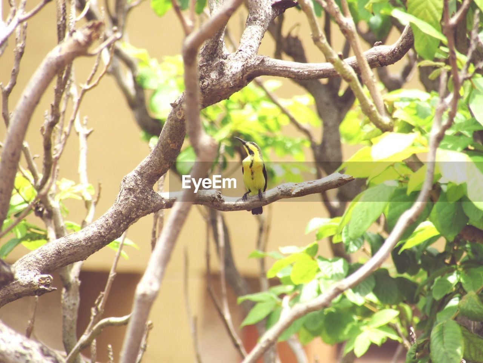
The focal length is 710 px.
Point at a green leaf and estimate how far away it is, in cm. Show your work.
Location: (369, 208)
Edge pixels: (348, 237), (386, 185)
Span in pixels = √((386 − 348)² + (237 − 185)²) = 64 px
Real span ≈ 8.2 cm
Depth = focal length × real span / span in pixels = 710 × 8.2 / 64 = 91.0 cm
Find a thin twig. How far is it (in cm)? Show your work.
Location: (223, 290)
Edge pixels: (216, 213), (242, 357)
Span in pixels = √((242 − 216)² + (357 − 213)²) = 146 px
Real span ≈ 25.9 cm
Depth = focal length × real span / span in pixels = 710 × 25.9 / 146 = 126.0 cm
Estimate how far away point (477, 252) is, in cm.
103.1
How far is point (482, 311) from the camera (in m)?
0.85
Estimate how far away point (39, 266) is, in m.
0.77
